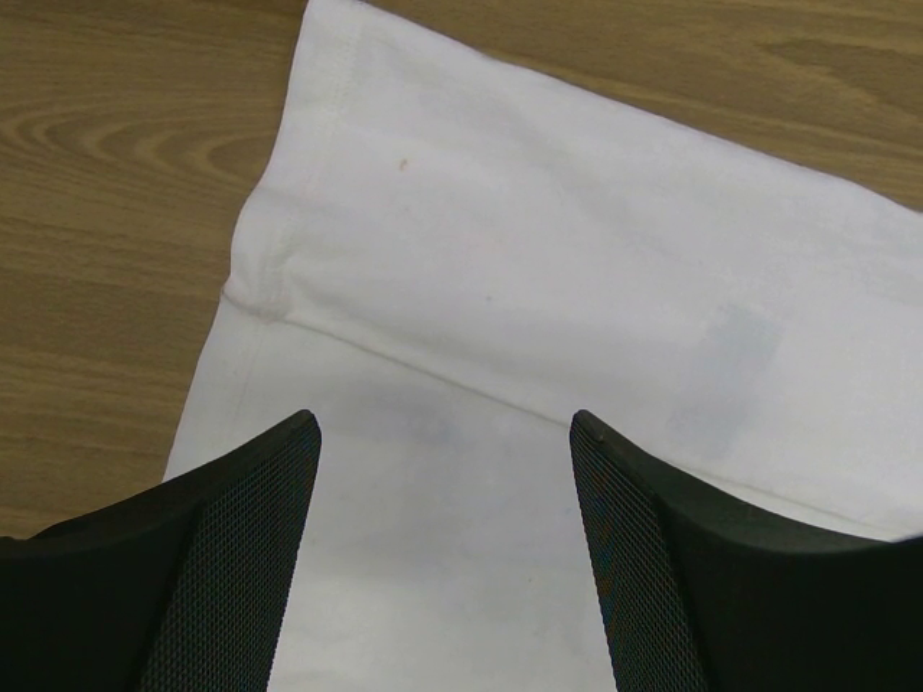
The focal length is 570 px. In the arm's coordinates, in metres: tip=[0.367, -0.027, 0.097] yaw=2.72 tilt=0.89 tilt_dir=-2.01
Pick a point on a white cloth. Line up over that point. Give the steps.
White cloth: at (485, 251)
Going straight down, the gripper lands at: (445, 402)
Offset right in the image ~ 0.016 m
Offset up in the image ~ 0.060 m
Image right, in the arm's axes = (cos(yaw), sin(yaw)) = (cos(2.72), sin(2.72)) = (-0.912, 0.409)
Image up, in the arm's axes = (-sin(yaw), cos(yaw)) = (-0.409, -0.912)
Move = offset right * image right + offset up * image up = 0.016 * (-0.912, 0.409) + 0.060 * (-0.409, -0.912) = (-0.039, -0.048) m
Goal = tip + move = (0.367, -0.027) + (-0.039, -0.048) = (0.328, -0.075) m
Length of the move = sqrt((-0.039)**2 + (-0.048)**2) = 0.062 m
Lined up to begin with (within 0.02 m)? 0.062 >= 0.02, so no
